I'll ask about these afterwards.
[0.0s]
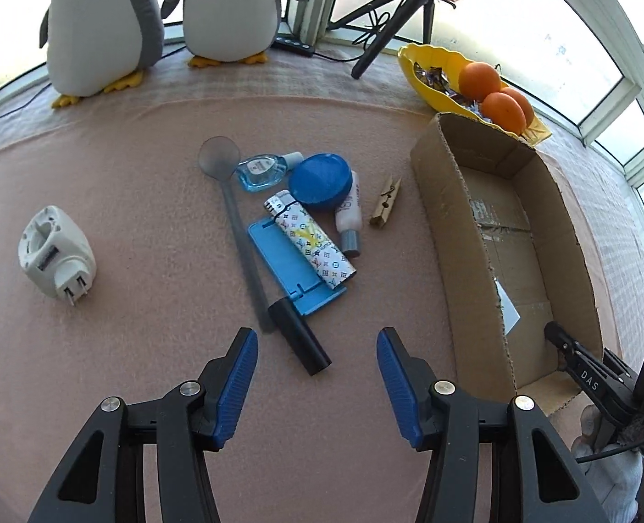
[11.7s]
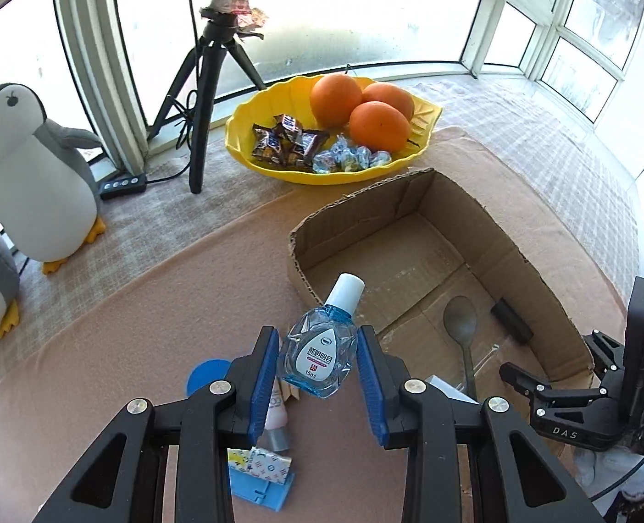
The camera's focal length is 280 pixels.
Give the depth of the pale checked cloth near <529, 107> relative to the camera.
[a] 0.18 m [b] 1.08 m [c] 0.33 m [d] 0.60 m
[d] 0.60 m
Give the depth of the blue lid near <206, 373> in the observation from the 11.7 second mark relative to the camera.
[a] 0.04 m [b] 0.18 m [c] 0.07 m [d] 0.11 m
[b] 0.18 m
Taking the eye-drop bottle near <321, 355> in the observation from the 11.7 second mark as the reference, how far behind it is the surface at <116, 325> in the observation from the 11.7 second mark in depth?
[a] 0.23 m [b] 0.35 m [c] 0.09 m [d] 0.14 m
[c] 0.09 m
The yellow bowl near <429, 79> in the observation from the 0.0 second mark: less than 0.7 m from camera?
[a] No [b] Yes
[b] Yes
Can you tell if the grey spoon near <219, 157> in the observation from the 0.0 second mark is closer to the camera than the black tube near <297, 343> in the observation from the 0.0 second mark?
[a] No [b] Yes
[a] No
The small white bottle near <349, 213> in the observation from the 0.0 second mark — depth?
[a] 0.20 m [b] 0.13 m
[a] 0.20 m
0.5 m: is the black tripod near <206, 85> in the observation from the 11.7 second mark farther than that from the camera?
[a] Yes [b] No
[b] No
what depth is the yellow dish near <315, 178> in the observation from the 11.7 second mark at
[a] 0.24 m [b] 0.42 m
[a] 0.24 m
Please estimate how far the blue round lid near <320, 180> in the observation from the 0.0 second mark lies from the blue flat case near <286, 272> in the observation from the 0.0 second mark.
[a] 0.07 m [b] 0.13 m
[a] 0.07 m
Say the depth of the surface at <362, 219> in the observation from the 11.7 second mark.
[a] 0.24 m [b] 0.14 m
[a] 0.24 m
